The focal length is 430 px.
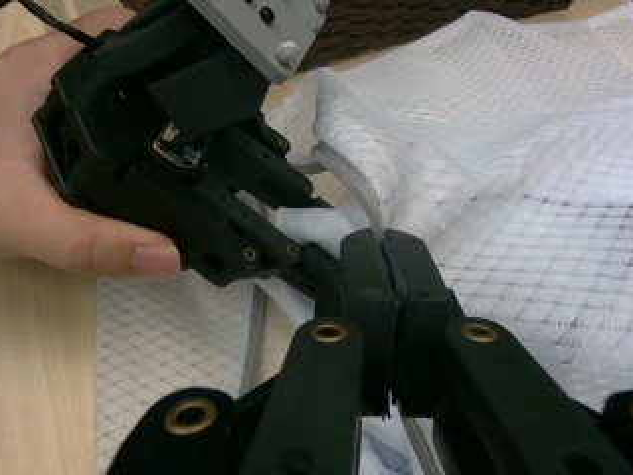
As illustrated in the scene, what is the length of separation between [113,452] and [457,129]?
0.858 feet

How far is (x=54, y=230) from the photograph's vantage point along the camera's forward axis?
0.138 m

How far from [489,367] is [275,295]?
0.471 feet

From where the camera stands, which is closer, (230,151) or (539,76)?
(230,151)

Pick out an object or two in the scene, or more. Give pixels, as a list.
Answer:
- mesh laundry bag (554, 149)

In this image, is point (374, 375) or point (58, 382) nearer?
point (374, 375)

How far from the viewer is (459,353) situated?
6.7 centimetres

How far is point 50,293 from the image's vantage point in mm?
217

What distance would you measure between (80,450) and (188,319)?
0.221 ft

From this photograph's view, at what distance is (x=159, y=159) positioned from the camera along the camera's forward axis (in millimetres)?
139

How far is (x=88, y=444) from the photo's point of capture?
0.183m

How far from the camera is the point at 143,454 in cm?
5.4

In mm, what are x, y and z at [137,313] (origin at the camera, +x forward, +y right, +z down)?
(213, -86, 37)

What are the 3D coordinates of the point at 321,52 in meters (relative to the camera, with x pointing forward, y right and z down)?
(0.303, 0.004, -0.131)

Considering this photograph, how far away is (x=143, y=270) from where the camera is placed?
0.466 feet

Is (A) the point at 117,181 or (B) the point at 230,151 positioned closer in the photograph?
(A) the point at 117,181

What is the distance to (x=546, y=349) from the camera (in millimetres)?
182

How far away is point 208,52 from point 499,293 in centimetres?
15.8
